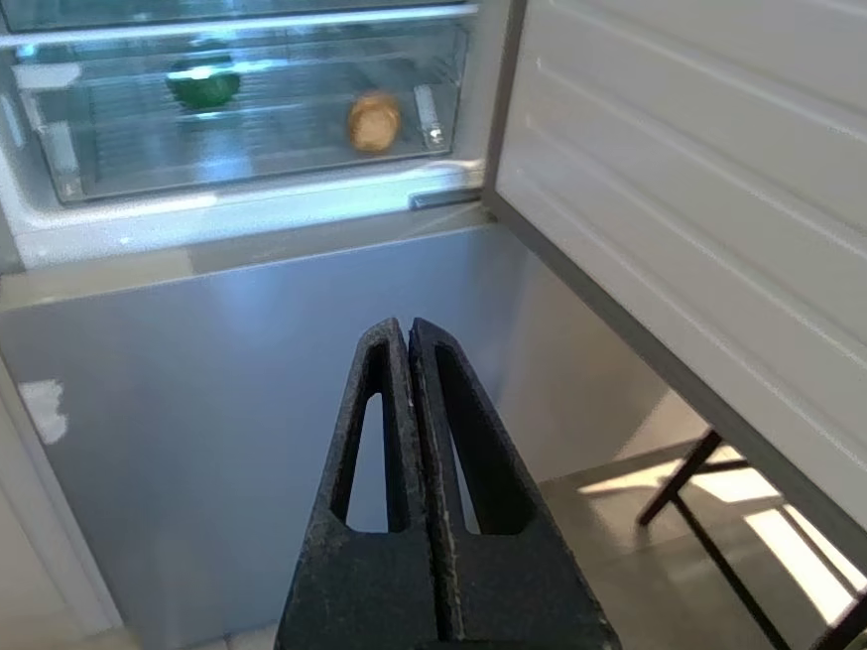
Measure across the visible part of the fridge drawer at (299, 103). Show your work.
Actual span ≈ 46.1 cm
Opposite edges: (32, 125), (459, 90)
Span in pixels = sqrt((459 - 32)^2 + (125 - 90)^2) = 428 px
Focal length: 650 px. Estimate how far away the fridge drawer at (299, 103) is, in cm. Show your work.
Depth = focal length * actual span / span in pixels = 650 * 46.1 / 428 = 70.0 cm
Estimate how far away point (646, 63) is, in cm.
48.2
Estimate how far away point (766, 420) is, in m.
0.45
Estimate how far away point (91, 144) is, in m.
0.65
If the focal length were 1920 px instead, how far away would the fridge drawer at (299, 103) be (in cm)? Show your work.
Depth = focal length * actual span / span in pixels = 1920 * 46.1 / 428 = 206.8 cm
